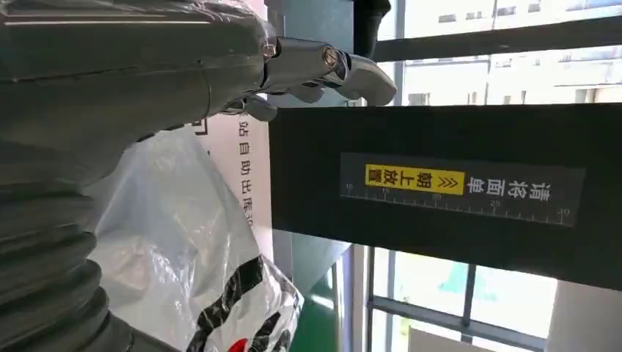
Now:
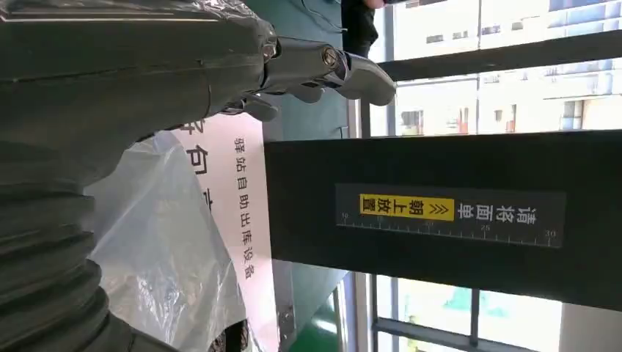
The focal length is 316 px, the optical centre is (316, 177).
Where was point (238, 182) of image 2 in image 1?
[240, 147]
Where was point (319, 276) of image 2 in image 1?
[319, 251]
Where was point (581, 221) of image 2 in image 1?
[598, 199]
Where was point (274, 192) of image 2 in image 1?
[277, 160]
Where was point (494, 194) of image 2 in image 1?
[506, 168]
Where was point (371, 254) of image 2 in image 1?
[374, 226]
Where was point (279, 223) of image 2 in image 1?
[281, 192]
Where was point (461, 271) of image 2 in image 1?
[467, 247]
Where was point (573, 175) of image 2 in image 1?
[595, 150]
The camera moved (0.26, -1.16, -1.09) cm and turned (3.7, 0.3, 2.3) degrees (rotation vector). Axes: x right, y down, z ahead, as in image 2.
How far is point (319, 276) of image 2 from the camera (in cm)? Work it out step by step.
In image 1: (319, 251)
Lens distortion: small
With the camera's turn undone = (319, 251) rotated by (-3.7, -0.3, -2.3) degrees = (321, 273)
Shift in y = 273 - 276 = -3 px, too small to triangulate
Estimated depth ≈ 55.7 cm
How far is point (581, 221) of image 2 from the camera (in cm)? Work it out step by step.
In image 1: (598, 199)
Lens distortion: small
With the camera's turn undone = (598, 199) rotated by (-3.7, -0.3, -2.3) degrees = (598, 208)
Shift in x = 598 - 581 = 17 px
Pixels from centre = 598 - 316 = 282 px
Depth = (focal length × move right - pixels from centre × move ahead) / shift = (316 × 0.26 - 282 × (-1.09)) / 17 = (82.16 - (-307.38)) / 17 = 389.54 / 17 = 22.9 cm
